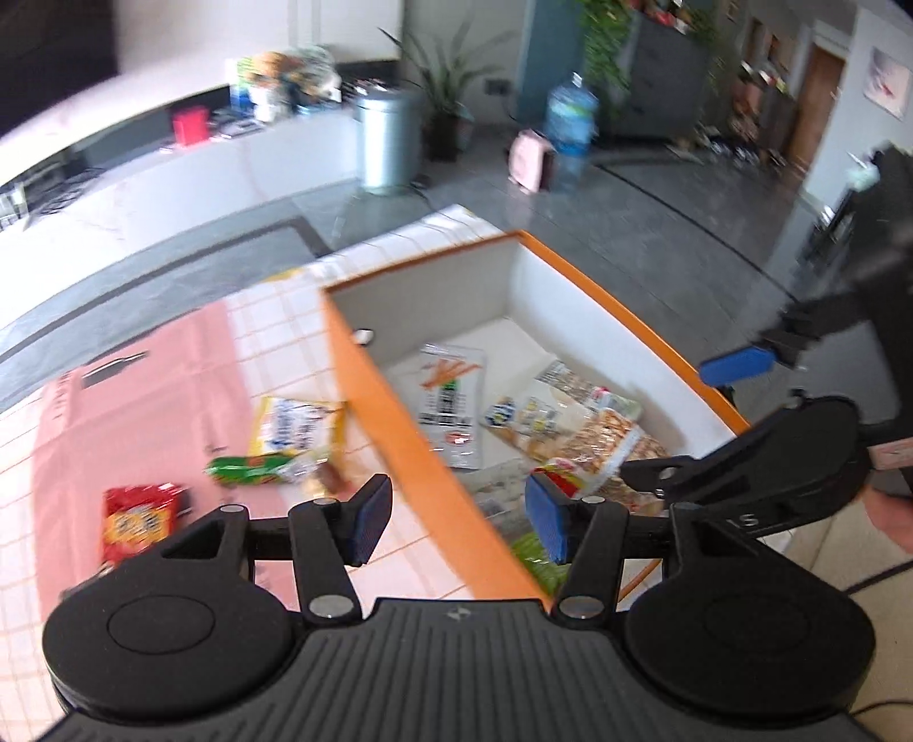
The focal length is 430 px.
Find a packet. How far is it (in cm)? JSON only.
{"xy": [451, 372], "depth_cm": 41.0}
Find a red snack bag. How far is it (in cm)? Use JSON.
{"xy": [141, 516], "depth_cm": 26.0}
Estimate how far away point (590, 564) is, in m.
0.072
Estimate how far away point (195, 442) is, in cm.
33.6
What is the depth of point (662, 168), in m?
2.196
